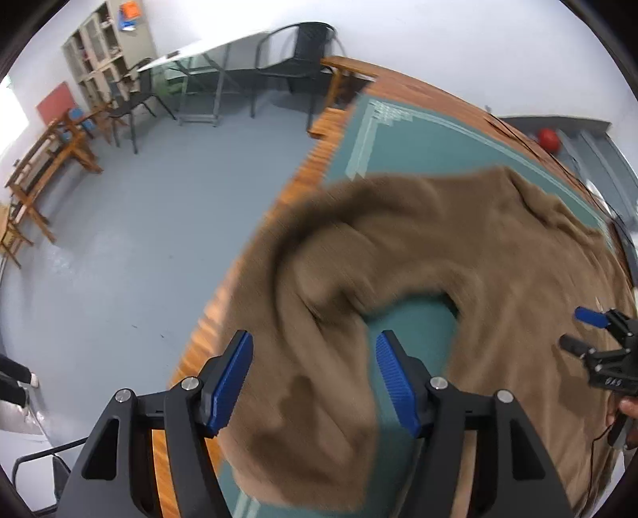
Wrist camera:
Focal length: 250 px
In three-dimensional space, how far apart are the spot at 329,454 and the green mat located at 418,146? 0.402 m
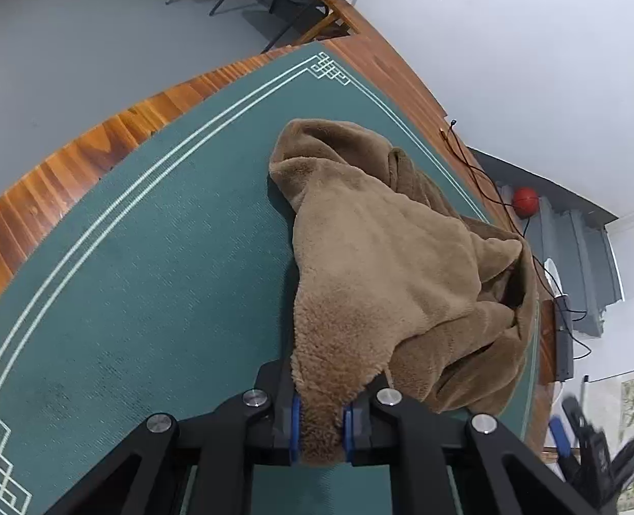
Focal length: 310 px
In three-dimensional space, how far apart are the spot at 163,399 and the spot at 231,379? 0.056 m
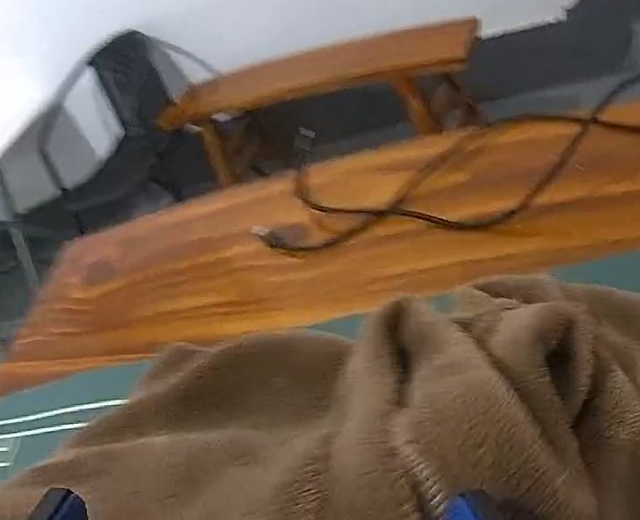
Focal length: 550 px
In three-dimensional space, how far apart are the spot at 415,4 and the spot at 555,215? 1.451 m
